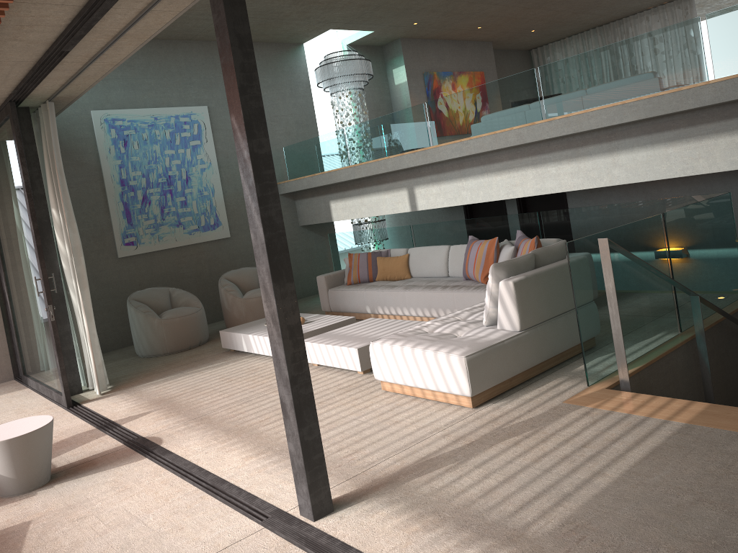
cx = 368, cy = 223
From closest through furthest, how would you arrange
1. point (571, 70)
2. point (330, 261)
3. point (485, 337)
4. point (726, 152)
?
1. point (485, 337)
2. point (726, 152)
3. point (571, 70)
4. point (330, 261)

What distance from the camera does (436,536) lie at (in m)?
2.75

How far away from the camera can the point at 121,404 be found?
5810 mm

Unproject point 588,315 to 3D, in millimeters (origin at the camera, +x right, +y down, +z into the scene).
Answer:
(1484, 627, 4307)

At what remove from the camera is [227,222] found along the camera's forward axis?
32.4 feet

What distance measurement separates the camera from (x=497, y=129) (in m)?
7.17

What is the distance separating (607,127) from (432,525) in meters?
4.60

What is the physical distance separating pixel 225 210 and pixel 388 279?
3.19 meters

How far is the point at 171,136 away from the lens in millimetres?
9389

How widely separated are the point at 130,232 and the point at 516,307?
20.5 feet

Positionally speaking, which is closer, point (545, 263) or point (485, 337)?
point (485, 337)

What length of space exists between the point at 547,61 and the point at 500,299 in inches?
454

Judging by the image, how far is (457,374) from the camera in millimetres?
4172

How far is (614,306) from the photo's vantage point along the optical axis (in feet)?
13.6

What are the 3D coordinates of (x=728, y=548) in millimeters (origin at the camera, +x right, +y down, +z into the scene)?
(1321, 1197, 2342)

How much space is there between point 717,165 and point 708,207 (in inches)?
14.3

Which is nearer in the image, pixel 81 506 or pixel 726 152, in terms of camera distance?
pixel 81 506

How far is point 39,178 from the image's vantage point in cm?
641

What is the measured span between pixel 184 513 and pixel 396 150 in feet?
19.1

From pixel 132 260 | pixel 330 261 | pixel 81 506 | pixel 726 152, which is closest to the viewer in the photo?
pixel 81 506

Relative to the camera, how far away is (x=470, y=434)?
3.78 metres

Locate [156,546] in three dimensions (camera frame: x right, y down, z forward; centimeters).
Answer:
(-104, 158, 311)

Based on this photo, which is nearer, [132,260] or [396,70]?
[132,260]
